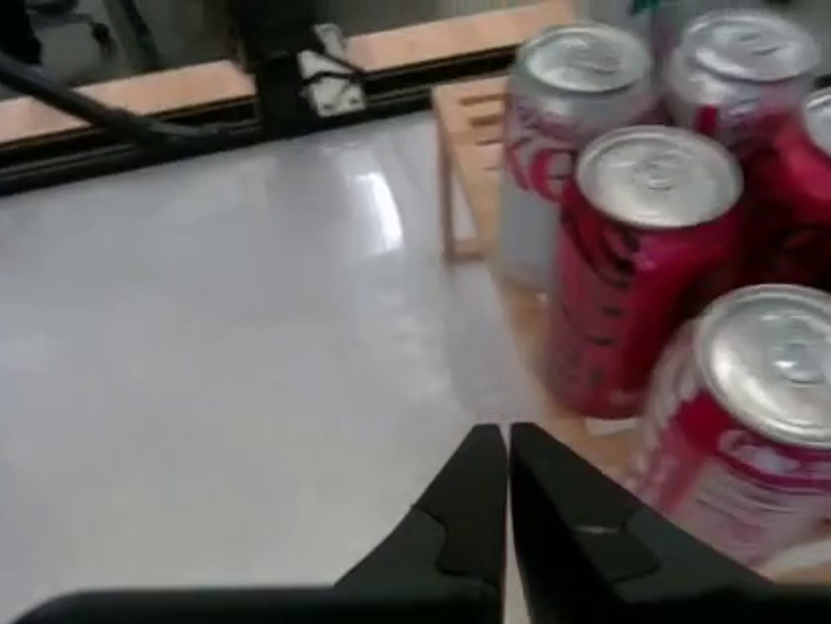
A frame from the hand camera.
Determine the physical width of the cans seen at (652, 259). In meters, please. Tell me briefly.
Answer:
A grasp on the cans seen at (652, 259) requires a jaw opening of about 0.060 m.
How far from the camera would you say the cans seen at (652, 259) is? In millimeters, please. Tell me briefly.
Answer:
The camera sees the cans seen at (652, 259) at a depth of 214 mm.
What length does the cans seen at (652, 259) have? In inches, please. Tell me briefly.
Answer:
The real-world length of the cans seen at (652, 259) comes to approximately 4.9 in.
